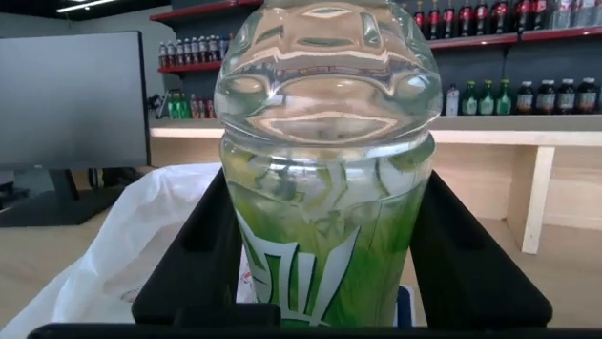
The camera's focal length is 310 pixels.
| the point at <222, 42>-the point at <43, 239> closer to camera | point at <43, 239> |
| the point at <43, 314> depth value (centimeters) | 35.5 |
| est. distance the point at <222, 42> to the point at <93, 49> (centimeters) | 132.0 |
